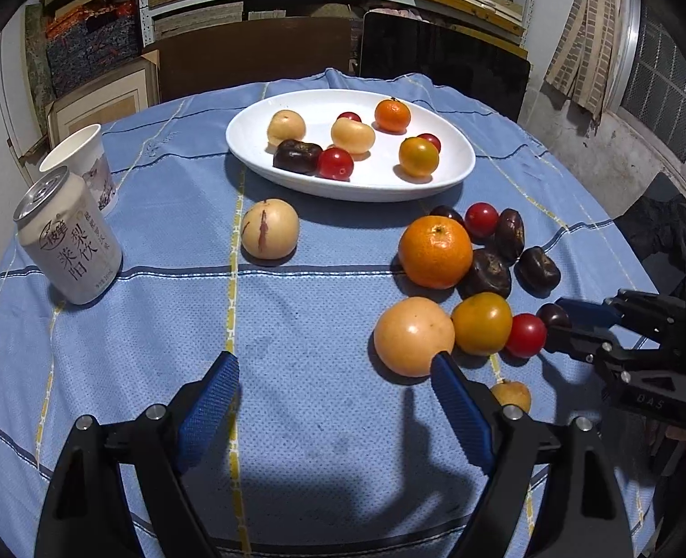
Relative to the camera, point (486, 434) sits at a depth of 64 millimeters.
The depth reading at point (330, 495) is 104 millimeters.
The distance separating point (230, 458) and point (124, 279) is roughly 146 millimeters.
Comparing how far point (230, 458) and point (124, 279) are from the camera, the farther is point (124, 279).
